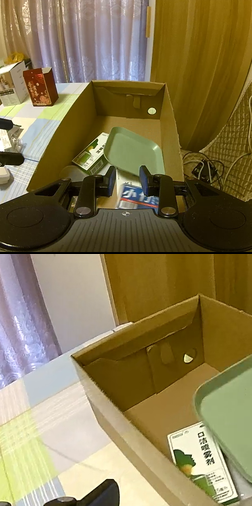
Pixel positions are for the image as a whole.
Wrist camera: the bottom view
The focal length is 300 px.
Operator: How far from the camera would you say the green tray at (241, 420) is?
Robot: Approximately 31.3 centimeters
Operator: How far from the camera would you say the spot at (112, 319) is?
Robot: Approximately 71.1 centimeters
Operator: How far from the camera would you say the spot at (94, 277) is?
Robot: Approximately 69.6 centimeters
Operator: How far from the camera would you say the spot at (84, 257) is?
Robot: Approximately 69.2 centimeters
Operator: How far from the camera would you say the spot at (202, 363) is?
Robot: Approximately 50.8 centimeters
